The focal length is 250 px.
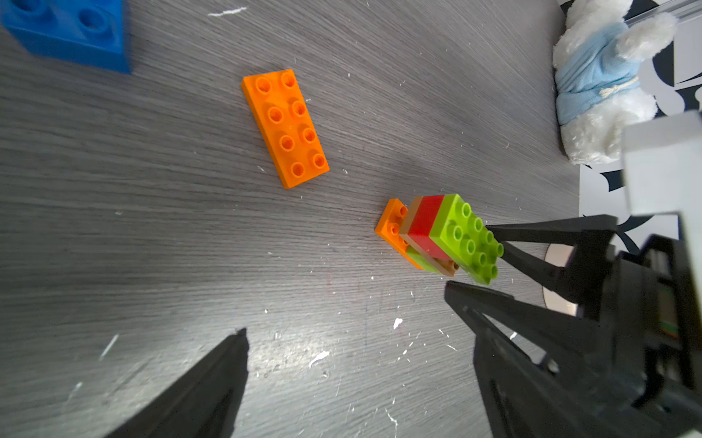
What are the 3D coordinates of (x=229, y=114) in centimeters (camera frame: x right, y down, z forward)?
(-7.4, -5.2, 14.2)

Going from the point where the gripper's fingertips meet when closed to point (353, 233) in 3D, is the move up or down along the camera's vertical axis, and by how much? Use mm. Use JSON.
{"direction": "up", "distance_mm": 34}

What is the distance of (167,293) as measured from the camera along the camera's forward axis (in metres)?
0.12

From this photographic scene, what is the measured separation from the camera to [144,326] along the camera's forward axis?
0.12m

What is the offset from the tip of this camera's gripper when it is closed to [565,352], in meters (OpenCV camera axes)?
(0.092, 0.008, 0.013)

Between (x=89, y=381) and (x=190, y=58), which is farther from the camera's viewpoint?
(x=190, y=58)

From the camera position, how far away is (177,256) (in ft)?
0.42

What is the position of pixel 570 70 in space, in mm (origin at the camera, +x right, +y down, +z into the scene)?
(370, -228, 423)

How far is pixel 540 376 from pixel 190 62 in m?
0.19

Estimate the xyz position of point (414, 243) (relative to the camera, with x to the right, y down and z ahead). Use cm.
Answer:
(4.2, 2.2, 18.0)

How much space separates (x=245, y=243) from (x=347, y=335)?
0.331ft

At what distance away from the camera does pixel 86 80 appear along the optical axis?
0.11 meters

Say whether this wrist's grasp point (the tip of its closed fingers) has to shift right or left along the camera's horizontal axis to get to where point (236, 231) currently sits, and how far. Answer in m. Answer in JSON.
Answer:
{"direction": "left", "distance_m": 0.070}

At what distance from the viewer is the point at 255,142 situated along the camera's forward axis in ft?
0.49

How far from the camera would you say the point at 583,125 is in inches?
16.09

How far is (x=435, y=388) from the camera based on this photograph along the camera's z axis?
24.5 centimetres

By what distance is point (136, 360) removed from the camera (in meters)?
0.12

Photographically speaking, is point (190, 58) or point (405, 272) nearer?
point (190, 58)

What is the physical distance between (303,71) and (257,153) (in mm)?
65

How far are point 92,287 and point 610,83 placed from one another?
62.7 centimetres

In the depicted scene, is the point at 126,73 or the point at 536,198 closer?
the point at 126,73

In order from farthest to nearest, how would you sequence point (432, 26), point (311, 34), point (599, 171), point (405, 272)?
point (599, 171) → point (432, 26) → point (405, 272) → point (311, 34)

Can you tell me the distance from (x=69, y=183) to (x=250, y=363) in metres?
0.12

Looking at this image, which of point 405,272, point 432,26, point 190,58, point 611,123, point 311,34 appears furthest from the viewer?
point 611,123

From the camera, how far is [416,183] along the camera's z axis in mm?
233

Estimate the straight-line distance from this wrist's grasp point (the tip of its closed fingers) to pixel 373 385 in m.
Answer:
0.13
